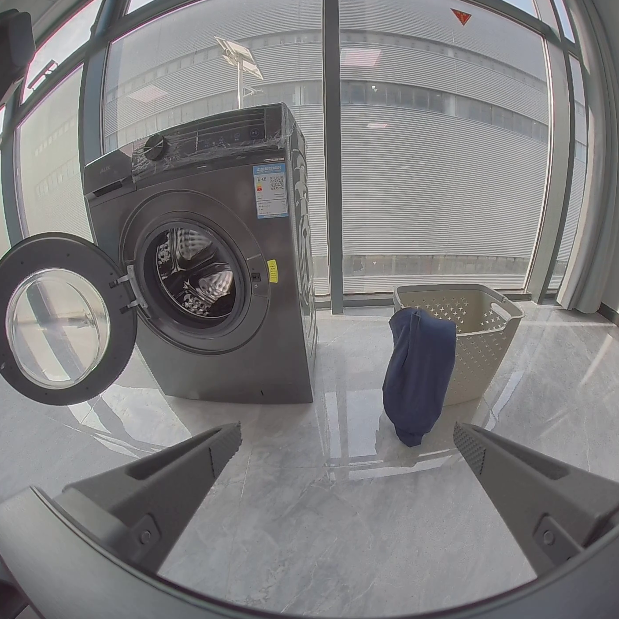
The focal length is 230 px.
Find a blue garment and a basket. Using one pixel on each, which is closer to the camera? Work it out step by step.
Blue garment: pixel (421, 363), depth ≈ 52.9 cm
Basket: pixel (486, 318), depth ≈ 75.1 cm
Compare the depths: 52.9 < 75.1
Closer: blue garment
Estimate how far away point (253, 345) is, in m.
0.606
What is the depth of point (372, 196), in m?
1.151
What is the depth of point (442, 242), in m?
1.310
